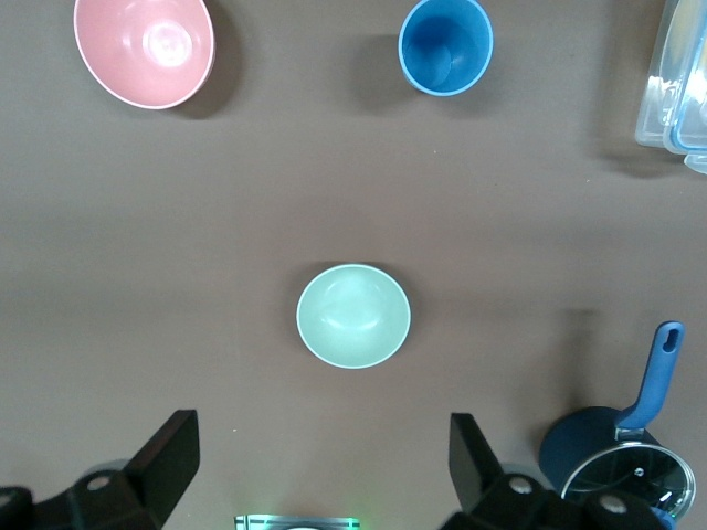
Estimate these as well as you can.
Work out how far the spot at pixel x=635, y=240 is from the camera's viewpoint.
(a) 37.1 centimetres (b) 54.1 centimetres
(b) 54.1 centimetres
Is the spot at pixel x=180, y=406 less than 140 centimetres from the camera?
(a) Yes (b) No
(a) Yes
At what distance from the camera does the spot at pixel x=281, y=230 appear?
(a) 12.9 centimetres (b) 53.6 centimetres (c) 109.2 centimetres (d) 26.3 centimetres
(b) 53.6 centimetres
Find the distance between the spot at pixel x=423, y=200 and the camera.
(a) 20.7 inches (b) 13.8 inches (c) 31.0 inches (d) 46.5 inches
(a) 20.7 inches
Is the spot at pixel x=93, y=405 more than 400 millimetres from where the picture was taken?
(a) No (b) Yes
(b) Yes
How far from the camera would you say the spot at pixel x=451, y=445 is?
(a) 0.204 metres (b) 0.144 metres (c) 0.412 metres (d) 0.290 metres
(b) 0.144 metres
